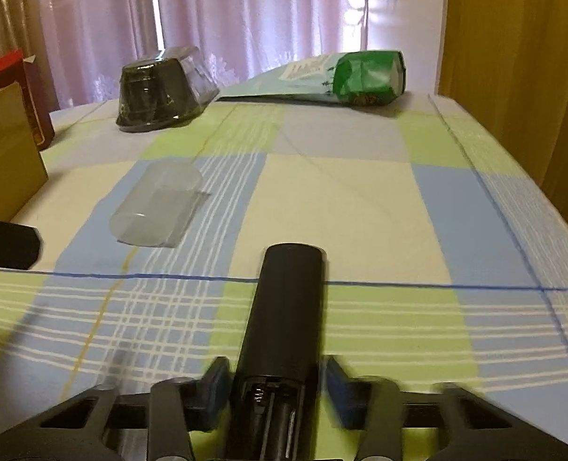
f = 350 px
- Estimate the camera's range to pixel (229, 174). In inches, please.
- Approx. 12.6 in.
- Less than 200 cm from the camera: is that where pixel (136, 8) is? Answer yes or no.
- Yes.
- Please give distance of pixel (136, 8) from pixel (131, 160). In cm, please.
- Approx. 122.6 cm.
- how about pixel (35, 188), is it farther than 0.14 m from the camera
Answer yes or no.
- Yes.
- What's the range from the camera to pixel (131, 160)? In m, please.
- Approx. 0.362 m.
